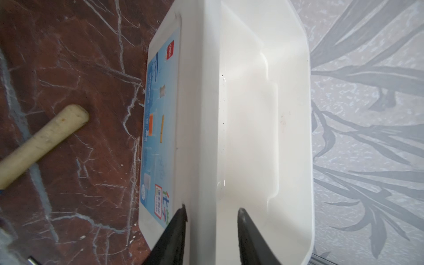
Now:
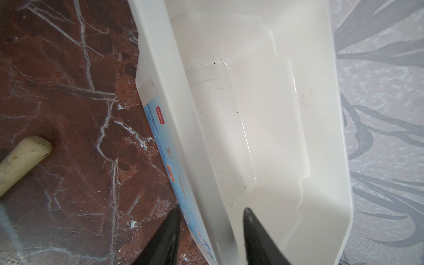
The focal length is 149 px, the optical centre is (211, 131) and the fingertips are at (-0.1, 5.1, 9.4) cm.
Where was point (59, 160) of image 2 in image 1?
[91, 131]
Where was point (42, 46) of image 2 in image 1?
[86, 28]
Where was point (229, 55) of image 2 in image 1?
[231, 71]
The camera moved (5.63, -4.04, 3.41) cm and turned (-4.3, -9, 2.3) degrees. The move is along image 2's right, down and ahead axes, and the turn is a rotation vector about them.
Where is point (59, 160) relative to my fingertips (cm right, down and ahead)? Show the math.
Same point in image 1: (91, 131)
Lens distortion: small
With the camera's turn undone = (91, 131) rotated by (4.3, 9, -2.3) degrees = (125, 124)
Parallax in x = 125 − 59 = 66 px
Pixels from centre = 125 − 211 = -86 px
Depth = (focal length × move right − pixels from centre × move ahead) ÷ parallax = (149 × 5.63 − (-86) × 3.41) ÷ 66 = (838.87 − (-293.26)) ÷ 66 = 1132.13 ÷ 66 = 17.2 cm
Right of the camera ≈ -17.6 cm
Down from the camera ≈ 3.1 cm
Offset = (right, down, depth) − fingertips = (-17.6, 3.1, 17.2) − (-0.1, 5.1, 9.4) = (-17.5, -2.0, 7.8) cm
Would the fingertips close on that exact spot? no
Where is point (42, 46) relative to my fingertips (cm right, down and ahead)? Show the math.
Same point in image 1: (86, 28)
Lens distortion: small
With the camera's turn undone = (86, 28) rotated by (4.3, 9, -2.3) degrees = (113, 28)
Parallax in x = 113 − 42 = 71 px
Pixels from centre = 113 − 211 = -98 px
Depth = (focal length × move right − pixels from centre × move ahead) ÷ parallax = (149 × 5.63 − (-98) × 3.41) ÷ 71 = (838.87 − (-334.18)) ÷ 71 = 1173.05 ÷ 71 = 16.5 cm
Right of the camera ≈ -18.8 cm
Down from the camera ≈ -8.9 cm
Offset = (right, down, depth) − fingertips = (-18.8, -8.9, 16.5) − (-0.1, 5.1, 9.4) = (-18.7, -14.0, 7.1) cm
Would the fingertips close on that exact spot? no
